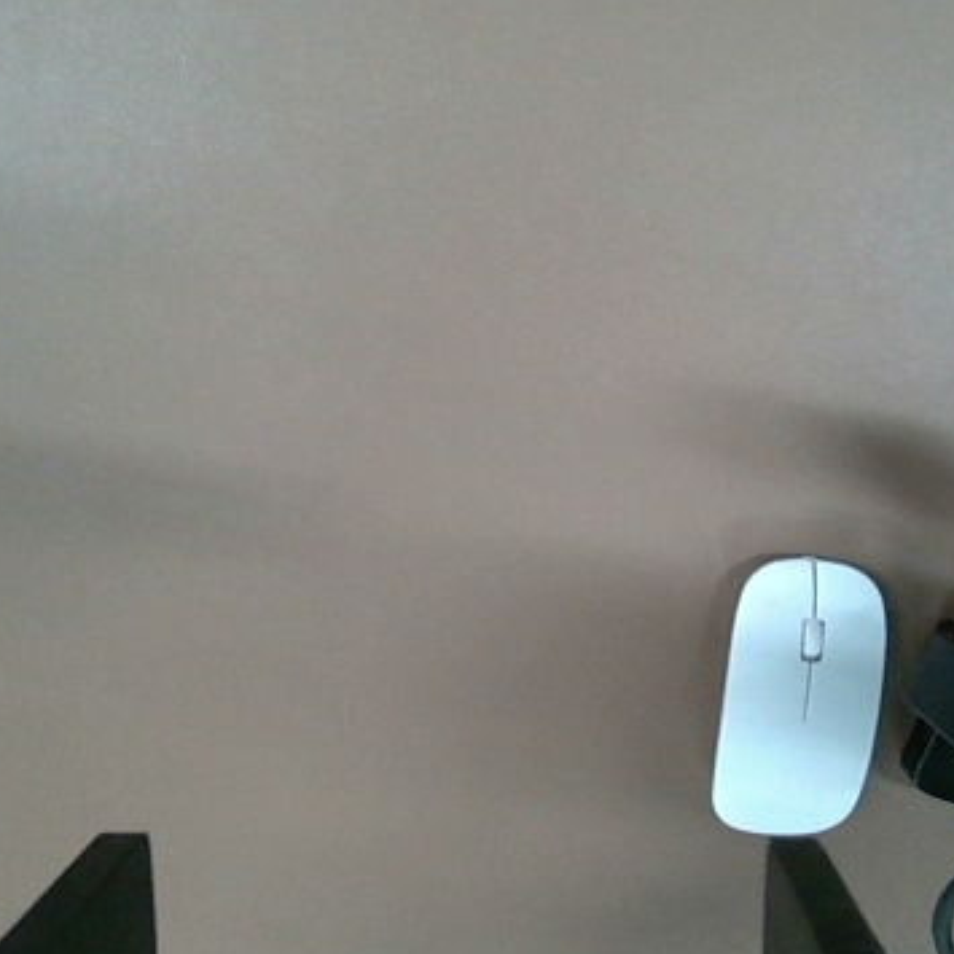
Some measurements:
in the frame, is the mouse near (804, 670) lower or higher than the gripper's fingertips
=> higher
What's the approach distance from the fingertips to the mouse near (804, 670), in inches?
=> 8.3
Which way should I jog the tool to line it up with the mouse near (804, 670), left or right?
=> right
